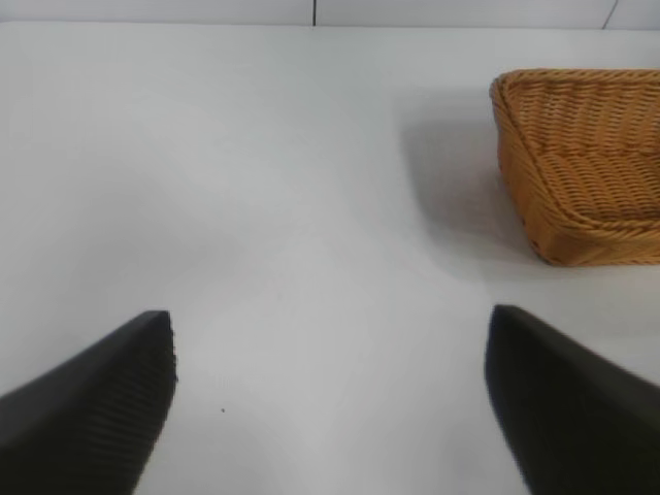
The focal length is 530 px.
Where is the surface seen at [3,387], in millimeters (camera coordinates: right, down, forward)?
(-223, 103, 359)

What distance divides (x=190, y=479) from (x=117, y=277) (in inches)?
6.70

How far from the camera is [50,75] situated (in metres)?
0.58

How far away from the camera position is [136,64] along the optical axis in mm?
607

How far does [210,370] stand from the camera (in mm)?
375

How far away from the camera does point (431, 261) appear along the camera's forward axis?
0.45 metres

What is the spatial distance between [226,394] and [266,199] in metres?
0.19

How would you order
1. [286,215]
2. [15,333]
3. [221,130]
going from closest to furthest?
[15,333] → [286,215] → [221,130]

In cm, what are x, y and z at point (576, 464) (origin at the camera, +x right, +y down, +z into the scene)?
(3.8, 3.7, 8.6)

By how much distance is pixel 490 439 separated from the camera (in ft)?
1.16

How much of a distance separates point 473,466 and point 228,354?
182 mm

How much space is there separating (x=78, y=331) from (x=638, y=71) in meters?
0.54

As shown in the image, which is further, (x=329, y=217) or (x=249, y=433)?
(x=329, y=217)

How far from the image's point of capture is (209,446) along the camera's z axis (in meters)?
0.34

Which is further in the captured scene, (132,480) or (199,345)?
(199,345)

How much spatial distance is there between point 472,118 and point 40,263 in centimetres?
44.0

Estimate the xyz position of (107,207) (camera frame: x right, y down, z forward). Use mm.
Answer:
(-201, -22, 470)

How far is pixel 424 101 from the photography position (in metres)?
0.60

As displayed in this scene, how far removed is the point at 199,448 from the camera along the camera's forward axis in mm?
341

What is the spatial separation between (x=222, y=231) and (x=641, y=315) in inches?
13.72

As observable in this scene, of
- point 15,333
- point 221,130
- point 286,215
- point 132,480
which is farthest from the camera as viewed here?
point 221,130

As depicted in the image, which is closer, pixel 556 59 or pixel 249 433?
pixel 249 433

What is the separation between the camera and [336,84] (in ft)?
1.99
